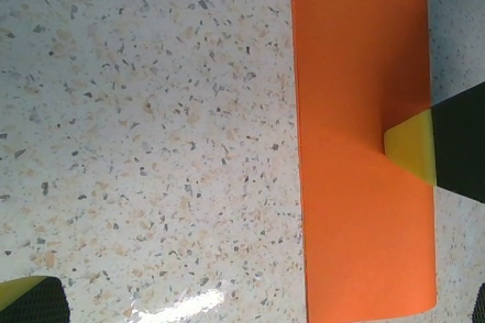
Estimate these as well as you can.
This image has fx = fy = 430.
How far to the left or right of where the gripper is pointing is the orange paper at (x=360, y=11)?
right 0.046 m
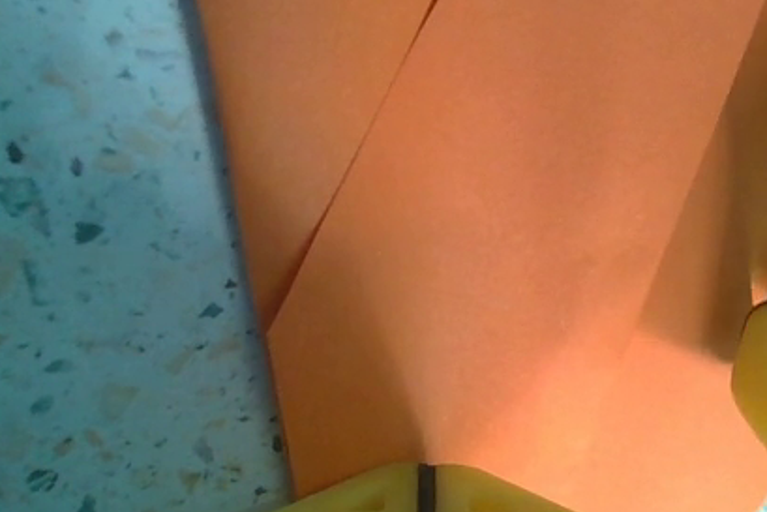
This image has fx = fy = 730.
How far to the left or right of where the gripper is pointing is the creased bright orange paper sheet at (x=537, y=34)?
right 0.012 m
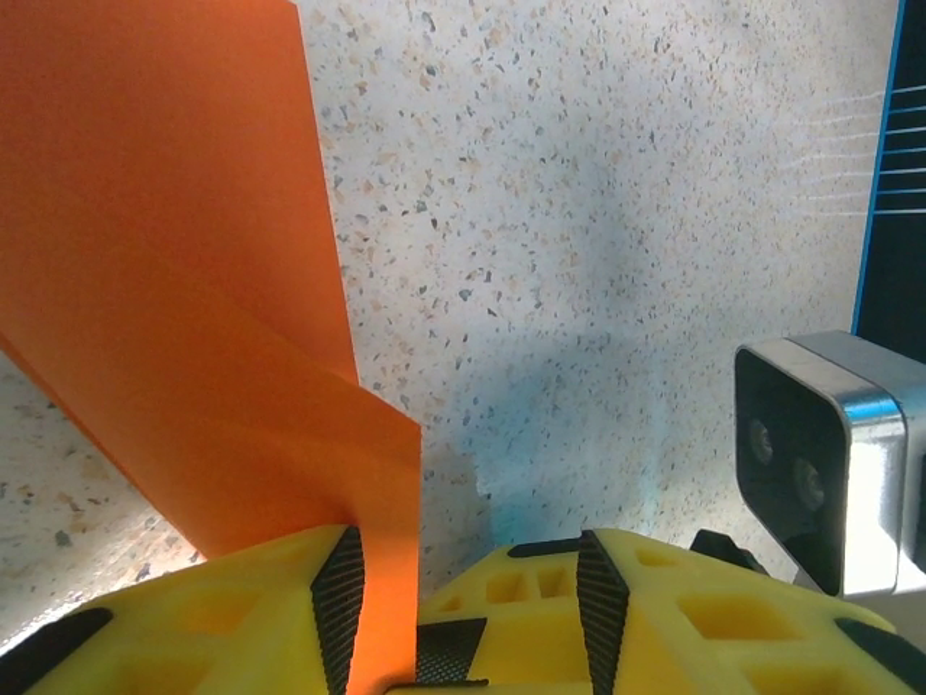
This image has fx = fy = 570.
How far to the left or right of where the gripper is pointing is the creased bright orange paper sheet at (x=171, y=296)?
left 0.048 m
